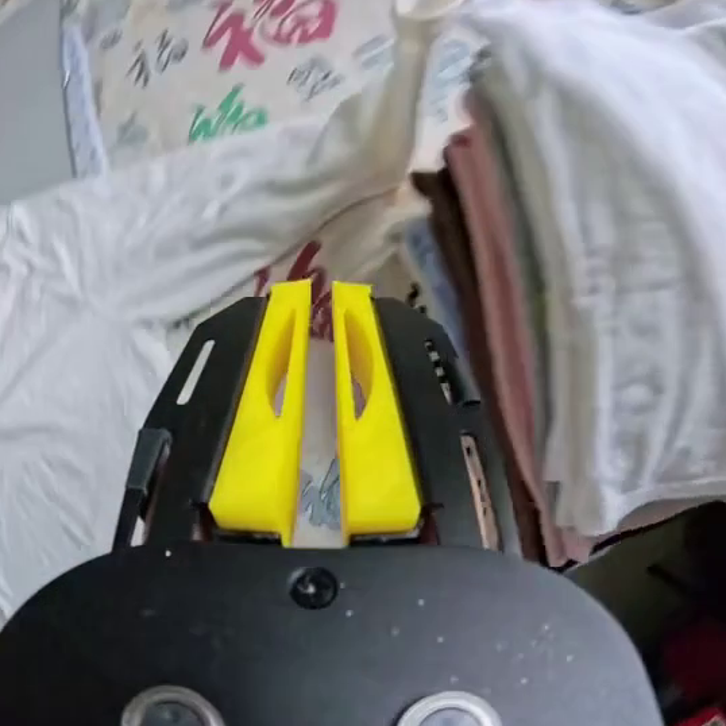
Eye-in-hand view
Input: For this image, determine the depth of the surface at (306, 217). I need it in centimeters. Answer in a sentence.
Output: The surface at (306, 217) sits about 40.6 cm away.
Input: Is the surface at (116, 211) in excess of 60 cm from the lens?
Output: No
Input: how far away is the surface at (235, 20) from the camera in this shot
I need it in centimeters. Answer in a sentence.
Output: The surface at (235, 20) sits about 41.7 cm away.
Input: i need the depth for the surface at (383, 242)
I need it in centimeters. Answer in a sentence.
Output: The depth is 39.8 cm.
